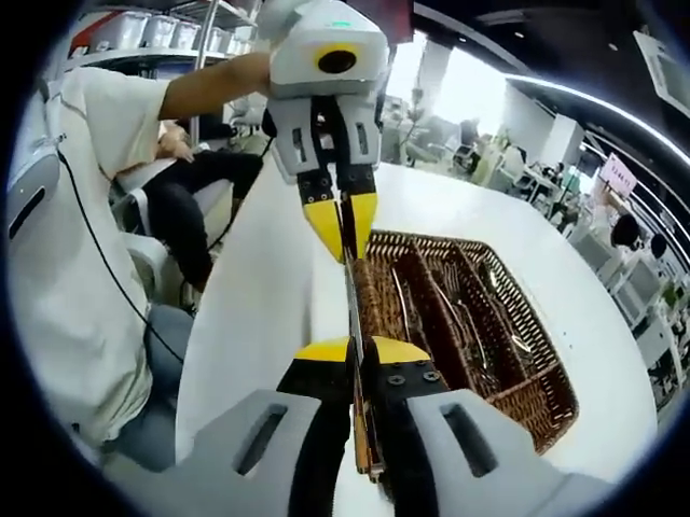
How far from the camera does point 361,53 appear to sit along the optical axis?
0.10m

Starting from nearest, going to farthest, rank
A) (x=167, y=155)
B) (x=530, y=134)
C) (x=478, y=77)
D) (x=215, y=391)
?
1. (x=215, y=391)
2. (x=167, y=155)
3. (x=478, y=77)
4. (x=530, y=134)

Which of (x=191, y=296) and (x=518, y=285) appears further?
(x=191, y=296)

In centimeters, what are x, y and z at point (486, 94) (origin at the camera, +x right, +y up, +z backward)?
(246.7, 277.6, -316.6)

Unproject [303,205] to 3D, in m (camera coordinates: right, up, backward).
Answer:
(-0.035, 0.023, -0.146)

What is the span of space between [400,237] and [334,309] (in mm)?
144

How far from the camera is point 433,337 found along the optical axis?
24.0 cm

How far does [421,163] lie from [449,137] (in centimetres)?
98.0

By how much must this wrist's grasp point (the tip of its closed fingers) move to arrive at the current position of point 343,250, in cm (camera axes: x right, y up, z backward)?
(-2.0, 4.9, -3.0)

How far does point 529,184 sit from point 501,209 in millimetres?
3006

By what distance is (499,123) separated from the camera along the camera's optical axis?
344.9 cm

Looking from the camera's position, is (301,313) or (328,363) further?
(301,313)

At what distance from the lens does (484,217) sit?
599 millimetres

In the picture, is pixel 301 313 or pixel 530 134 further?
pixel 530 134

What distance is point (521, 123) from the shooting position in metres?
3.42

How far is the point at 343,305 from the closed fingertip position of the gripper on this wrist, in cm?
15.0

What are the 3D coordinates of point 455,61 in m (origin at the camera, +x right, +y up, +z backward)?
(1.756, 3.173, -2.856)

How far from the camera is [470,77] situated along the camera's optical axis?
3.00 m

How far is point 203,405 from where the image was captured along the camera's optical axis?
0.13 meters

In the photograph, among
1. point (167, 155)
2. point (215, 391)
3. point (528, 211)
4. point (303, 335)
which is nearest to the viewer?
point (215, 391)

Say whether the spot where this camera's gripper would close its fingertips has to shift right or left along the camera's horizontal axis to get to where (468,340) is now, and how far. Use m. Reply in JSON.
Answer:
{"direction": "right", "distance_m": 0.134}

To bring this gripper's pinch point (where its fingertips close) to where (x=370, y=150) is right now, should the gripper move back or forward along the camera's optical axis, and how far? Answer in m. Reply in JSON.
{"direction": "forward", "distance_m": 0.031}

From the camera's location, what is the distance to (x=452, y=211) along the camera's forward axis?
1.840 ft

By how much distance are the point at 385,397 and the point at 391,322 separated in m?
0.21

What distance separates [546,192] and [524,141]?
1623 millimetres

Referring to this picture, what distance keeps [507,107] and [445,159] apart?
7.335 ft

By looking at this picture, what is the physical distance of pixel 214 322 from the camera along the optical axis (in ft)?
0.68
